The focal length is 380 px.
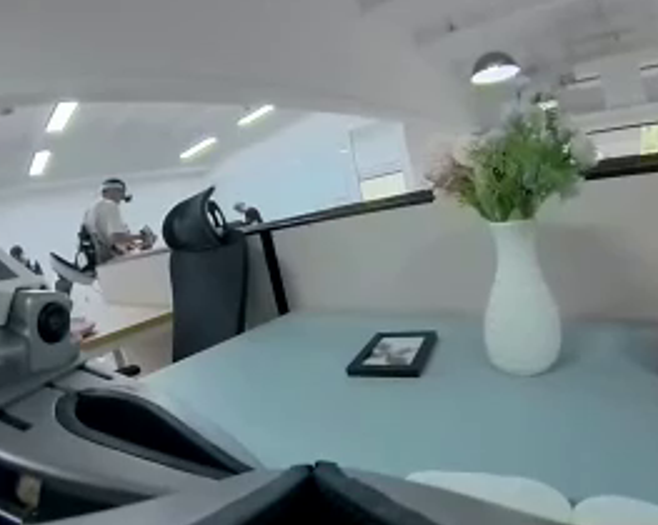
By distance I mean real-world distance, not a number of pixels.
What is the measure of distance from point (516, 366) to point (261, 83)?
3.337 m

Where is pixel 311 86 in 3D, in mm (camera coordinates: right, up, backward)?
(-167, 1756, -3585)

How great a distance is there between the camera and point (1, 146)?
4.006 m

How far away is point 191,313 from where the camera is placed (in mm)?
1143

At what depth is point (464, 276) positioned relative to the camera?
0.723 meters

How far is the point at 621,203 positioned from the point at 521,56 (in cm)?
569.4

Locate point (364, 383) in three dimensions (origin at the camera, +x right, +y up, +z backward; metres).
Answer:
(0.051, -0.175, -0.529)

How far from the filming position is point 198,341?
1.093 metres

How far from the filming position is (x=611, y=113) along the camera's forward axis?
4781 mm

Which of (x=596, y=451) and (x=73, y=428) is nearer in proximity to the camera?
(x=73, y=428)

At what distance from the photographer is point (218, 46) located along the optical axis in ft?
9.312

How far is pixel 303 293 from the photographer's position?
103.1cm

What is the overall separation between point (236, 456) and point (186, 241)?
3.626 feet

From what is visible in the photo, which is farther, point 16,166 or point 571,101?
point 571,101

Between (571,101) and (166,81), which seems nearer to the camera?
(166,81)

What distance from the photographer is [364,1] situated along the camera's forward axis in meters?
3.897

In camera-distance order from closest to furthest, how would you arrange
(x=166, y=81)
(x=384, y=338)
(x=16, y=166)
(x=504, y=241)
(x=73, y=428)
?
(x=73, y=428) < (x=504, y=241) < (x=384, y=338) < (x=166, y=81) < (x=16, y=166)

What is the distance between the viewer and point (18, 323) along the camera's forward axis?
12.5 cm

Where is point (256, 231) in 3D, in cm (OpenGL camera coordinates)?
(-21.2, 9.2, -109.5)

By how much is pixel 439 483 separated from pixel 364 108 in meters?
4.442

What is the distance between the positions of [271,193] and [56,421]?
228.82 inches

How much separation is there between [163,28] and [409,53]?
3.303 m

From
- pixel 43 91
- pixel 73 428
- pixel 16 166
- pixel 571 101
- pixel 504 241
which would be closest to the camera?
pixel 73 428
